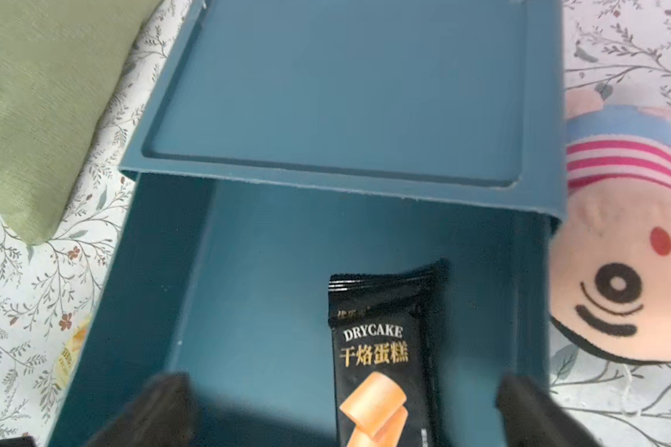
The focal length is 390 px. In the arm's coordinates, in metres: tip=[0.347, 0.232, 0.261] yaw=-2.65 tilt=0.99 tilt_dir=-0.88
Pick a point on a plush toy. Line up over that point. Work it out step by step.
Plush toy: at (651, 283)
Spot straight below the gripper: (400, 403)
Offset right in the picture ≈ 0.133 m
Offset up in the picture ≈ 0.056 m
Picture right, in the arm's axes = (cos(yaw), sin(yaw)) = (cos(-2.65), sin(-2.65)) = (-0.882, -0.472)
Picture up, in the arm's axes = (-sin(yaw), cos(yaw)) = (0.472, -0.882)
Move = offset right × picture right + offset up × picture up = 0.133 × (-0.882, -0.472) + 0.056 × (0.472, -0.882) = (-0.091, -0.112) m
New position = tip + move = (0.347, 0.232) + (-0.091, -0.112) = (0.256, 0.120) m
Distance to move = √((-0.091)² + (-0.112)²) = 0.144 m
Lined up before the move (within 0.02 m)? 0.144 ≥ 0.02, so no
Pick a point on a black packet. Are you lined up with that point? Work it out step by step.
Black packet: at (377, 337)
Spot straight below the gripper: (400, 403)
Offset right in the picture ≈ -0.009 m
Offset up in the picture ≈ 0.024 m
Picture right, in the arm's axes = (cos(yaw), sin(yaw)) = (cos(-2.65), sin(-2.65)) = (-0.882, -0.472)
Picture up, in the arm's axes = (-sin(yaw), cos(yaw)) = (0.472, -0.882)
Move = offset right × picture right + offset up × picture up = -0.009 × (-0.882, -0.472) + 0.024 × (0.472, -0.882) = (0.019, -0.017) m
New position = tip + move = (0.347, 0.232) + (0.019, -0.017) = (0.366, 0.215) m
Distance to move = √(0.019² + (-0.017)²) = 0.025 m
Lined up (within 0.02 m)? 0.025 ≥ 0.02, so no
